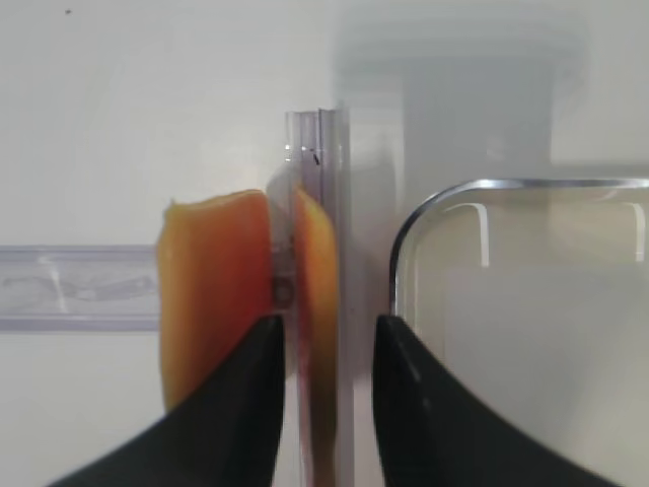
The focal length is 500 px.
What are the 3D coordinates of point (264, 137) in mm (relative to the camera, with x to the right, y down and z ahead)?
(-22, -30, 179)

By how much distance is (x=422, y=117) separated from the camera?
0.173 m

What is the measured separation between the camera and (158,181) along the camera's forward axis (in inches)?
7.30

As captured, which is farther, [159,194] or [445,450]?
[159,194]

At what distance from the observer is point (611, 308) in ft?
0.602

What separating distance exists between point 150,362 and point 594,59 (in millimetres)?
197

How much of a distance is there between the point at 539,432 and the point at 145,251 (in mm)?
168

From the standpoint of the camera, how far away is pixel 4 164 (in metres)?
0.189

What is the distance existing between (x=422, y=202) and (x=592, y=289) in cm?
7.0

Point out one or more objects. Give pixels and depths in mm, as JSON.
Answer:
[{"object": "tray", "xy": [426, 208], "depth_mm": 179}]

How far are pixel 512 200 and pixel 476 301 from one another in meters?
0.040

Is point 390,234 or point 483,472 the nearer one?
point 483,472

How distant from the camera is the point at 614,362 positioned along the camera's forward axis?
18.7 centimetres

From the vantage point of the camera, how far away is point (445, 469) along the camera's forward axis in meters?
0.061

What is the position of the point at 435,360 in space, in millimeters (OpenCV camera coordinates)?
(21, 26, 95)

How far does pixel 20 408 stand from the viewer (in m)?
0.210

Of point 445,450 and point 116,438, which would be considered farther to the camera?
point 116,438

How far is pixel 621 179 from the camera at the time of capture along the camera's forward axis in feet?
0.562
